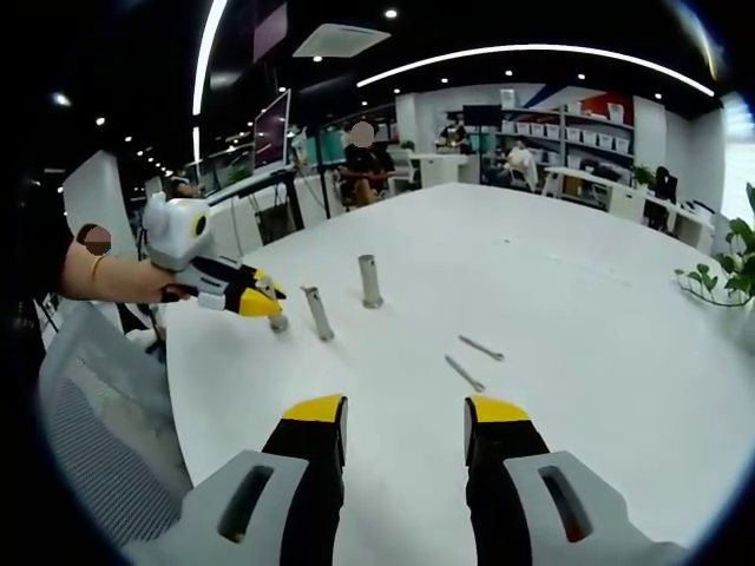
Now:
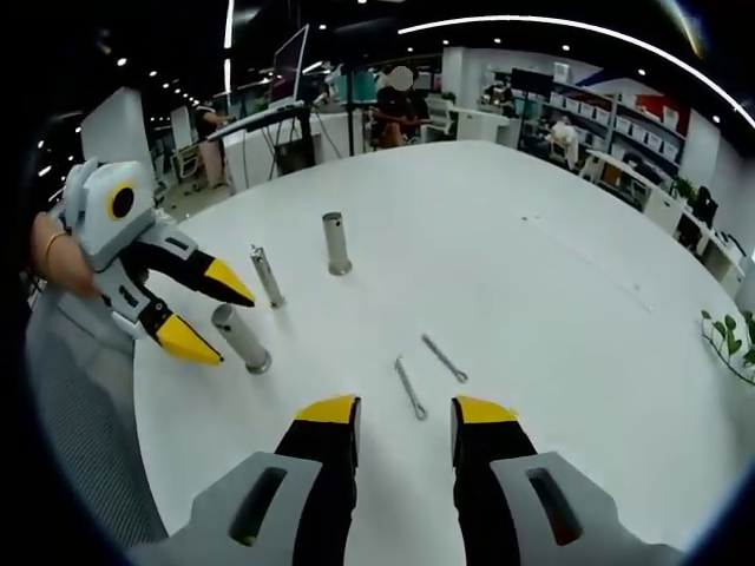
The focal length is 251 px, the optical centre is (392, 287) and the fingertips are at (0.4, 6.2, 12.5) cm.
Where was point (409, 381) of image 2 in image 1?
[462, 367]
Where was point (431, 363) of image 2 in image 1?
[473, 353]
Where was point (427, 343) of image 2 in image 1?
[465, 341]
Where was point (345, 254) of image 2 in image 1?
[377, 289]
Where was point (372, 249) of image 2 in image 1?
[394, 285]
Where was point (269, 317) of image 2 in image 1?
[323, 349]
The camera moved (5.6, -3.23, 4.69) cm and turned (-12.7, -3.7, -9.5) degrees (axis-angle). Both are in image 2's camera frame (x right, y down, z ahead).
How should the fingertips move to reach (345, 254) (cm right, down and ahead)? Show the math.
Same point in image 1: (377, 289)
Lens distortion: small
Corrected for the turn = (377, 289) rotated by (12.7, 3.7, 9.5) degrees = (398, 232)
Disparity in x = 398 - 345 = 53 px
Pixels from centre = 398 - 392 = 6 px
Depth = (focal length * move right - pixels from centre * move ahead) / disparity = (251 * 5.6 - 6 * 4.69) / 53 = (1405.6 - 28.14) / 53 = 1377.46 / 53 = 26.0 cm
Right of the camera ≈ -5.1 cm
Down from the camera ≈ -3.6 cm
From the fingertips = (right, down, depth) - fingertips = (-5.1, -3.6, 26.0) - (0.4, 6.2, 12.5) = (-5.5, -9.8, 13.5) cm
Is that point where the fingertips would close? no
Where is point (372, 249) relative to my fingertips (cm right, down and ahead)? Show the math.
Same point in image 1: (394, 285)
Lens distortion: small
Corrected for the turn = (394, 285) rotated by (12.7, 3.7, 9.5) degrees = (416, 230)
Disparity in x = 416 - 372 = 44 px
Pixels from centre = 416 - 392 = 24 px
Depth = (focal length * move right - pixels from centre * move ahead) / disparity = (251 * 5.6 - 24 * 4.69) / 44 = (1405.6 - 112.56) / 44 = 1293.04 / 44 = 29.4 cm
Right of the camera ≈ -2.5 cm
Down from the camera ≈ -4.6 cm
From the fingertips = (right, down, depth) - fingertips = (-2.5, -4.6, 29.4) - (0.4, 6.2, 12.5) = (-2.9, -10.8, 16.9) cm
Is that point where the fingertips would close? no
